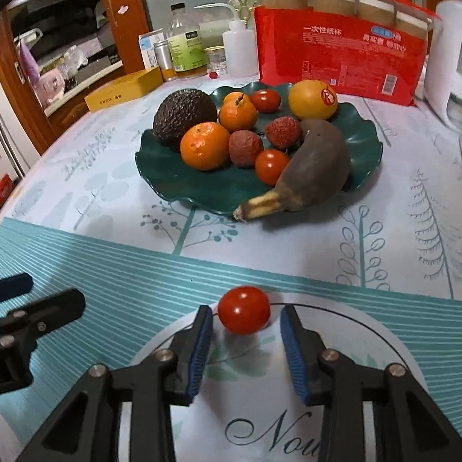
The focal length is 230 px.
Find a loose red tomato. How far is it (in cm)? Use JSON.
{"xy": [243, 310], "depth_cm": 11.1}
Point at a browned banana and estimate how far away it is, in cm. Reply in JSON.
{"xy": [315, 169], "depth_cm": 11.8}
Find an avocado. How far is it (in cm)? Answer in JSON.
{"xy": [183, 115], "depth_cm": 18.1}
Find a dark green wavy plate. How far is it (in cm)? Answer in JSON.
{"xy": [170, 188], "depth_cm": 16.5}
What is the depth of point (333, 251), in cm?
14.8
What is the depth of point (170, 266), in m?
0.153
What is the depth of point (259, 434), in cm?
9.5
